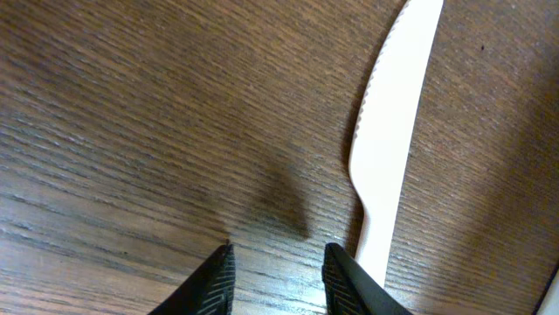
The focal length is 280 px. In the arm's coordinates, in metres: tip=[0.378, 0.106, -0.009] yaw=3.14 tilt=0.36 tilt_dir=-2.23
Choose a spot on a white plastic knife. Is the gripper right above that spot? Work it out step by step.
White plastic knife: pixel (393, 92)
Going straight down, the gripper lands at: (273, 249)
Error right in the image ~ 0.043 m
Error up in the image ~ 0.056 m
Image right, in the arm's axes = (cos(yaw), sin(yaw)) = (cos(3.14), sin(3.14)) = (-1.000, 0.002)
Image up, in the arm's axes = (-sin(yaw), cos(yaw)) = (-0.002, -1.000)
Move = error right * image right + error up * image up = 0.043 * (-1.000, 0.002) + 0.056 * (-0.002, -1.000) = (-0.043, -0.056) m
Goal = tip + move = (0.378, 0.106) + (-0.043, -0.056) = (0.335, 0.050) m
Distance to move = sqrt((-0.043)**2 + (-0.056)**2) = 0.071 m
Lined up (within 0.02 m)? 0.071 >= 0.02, so no
